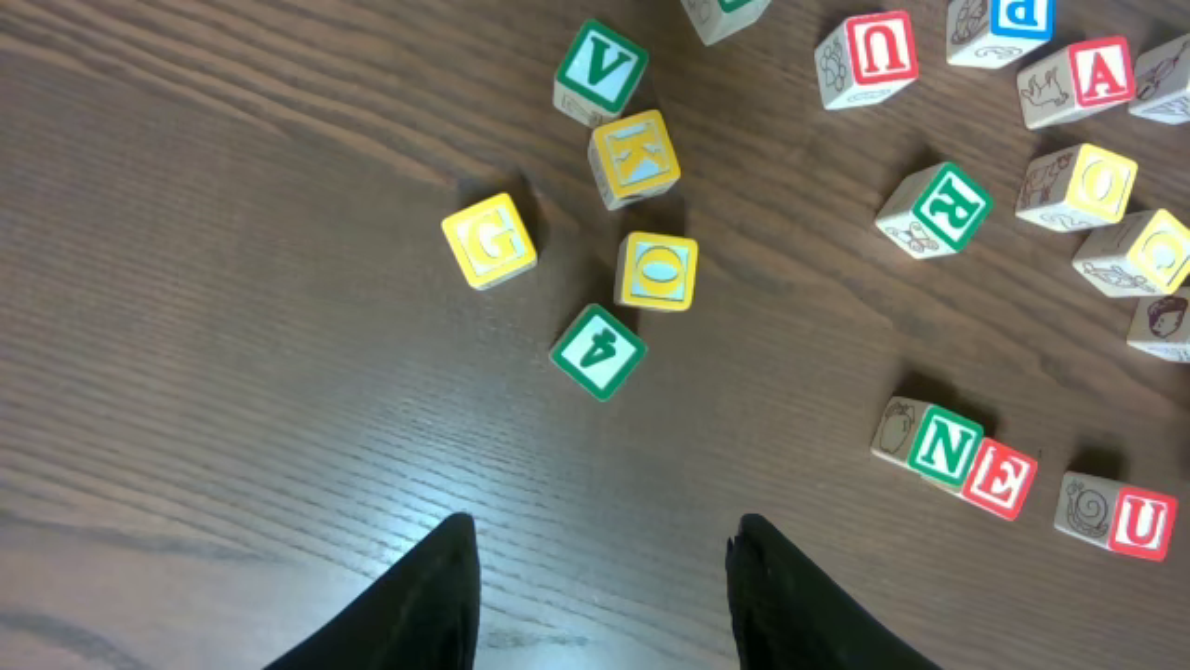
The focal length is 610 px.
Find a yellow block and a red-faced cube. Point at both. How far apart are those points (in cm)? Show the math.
Yellow block: pixel (489, 241), depth ≈ 24.4 cm
Red-faced cube: pixel (1146, 510), depth ≈ 27.6 cm
Difference in the image plane ≈ 31.9 cm
Depth difference = 27.6 − 24.4 = 3.2 cm
Distance = √(difference in the image plane² + depth difference²) = √(31.9² + 3.2²) = 32.1 cm
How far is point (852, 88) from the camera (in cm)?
26.1
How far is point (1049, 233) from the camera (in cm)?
30.0
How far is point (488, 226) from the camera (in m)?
0.24
